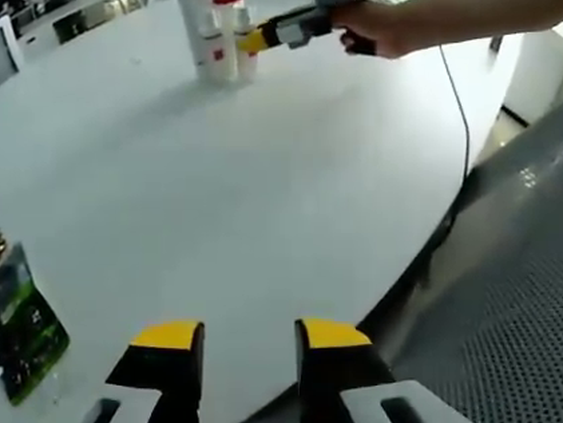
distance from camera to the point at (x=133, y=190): 27 centimetres
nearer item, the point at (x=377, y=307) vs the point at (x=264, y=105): the point at (x=377, y=307)
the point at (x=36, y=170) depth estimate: 29 centimetres
